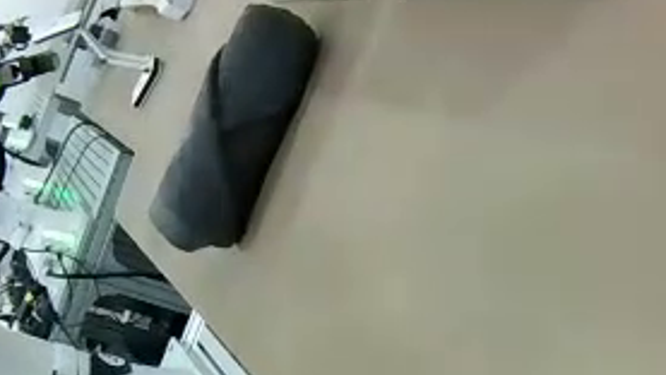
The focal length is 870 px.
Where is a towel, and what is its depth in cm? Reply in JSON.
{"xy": [232, 123], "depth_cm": 71.3}
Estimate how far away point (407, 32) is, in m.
0.622
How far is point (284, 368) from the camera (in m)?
0.618
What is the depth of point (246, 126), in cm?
71.8
